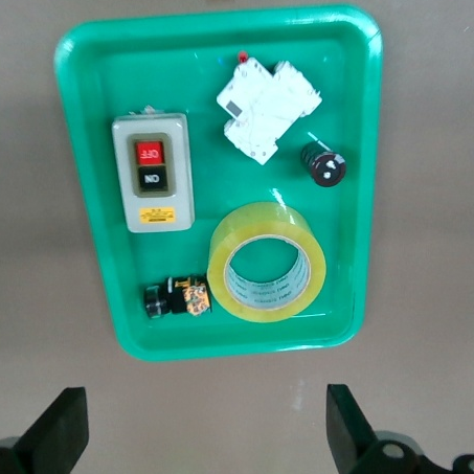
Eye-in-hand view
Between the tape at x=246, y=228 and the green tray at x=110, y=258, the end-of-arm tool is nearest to the tape.
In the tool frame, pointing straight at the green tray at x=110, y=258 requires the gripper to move up.
